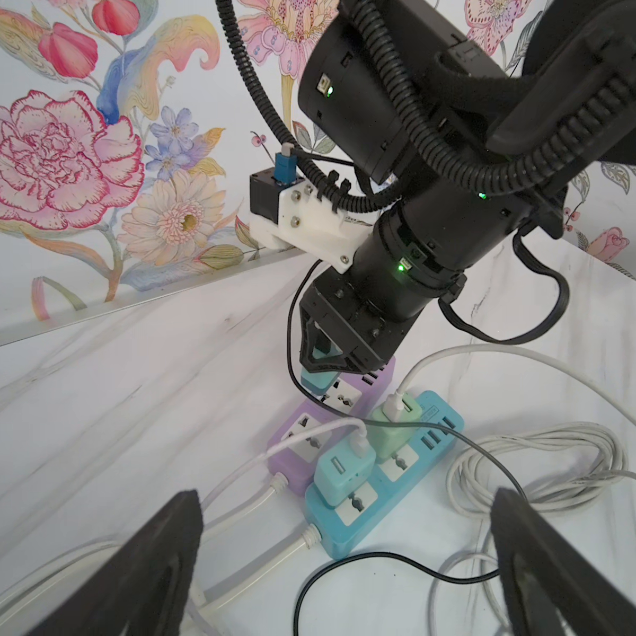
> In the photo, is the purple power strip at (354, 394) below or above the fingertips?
above
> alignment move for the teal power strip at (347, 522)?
0 mm to the left and 162 mm down
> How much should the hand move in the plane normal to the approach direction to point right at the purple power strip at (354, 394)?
6 mm to the right and 130 mm down
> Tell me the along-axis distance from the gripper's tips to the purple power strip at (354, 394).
205 mm
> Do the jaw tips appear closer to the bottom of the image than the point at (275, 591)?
no
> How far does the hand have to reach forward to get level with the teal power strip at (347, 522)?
107 mm
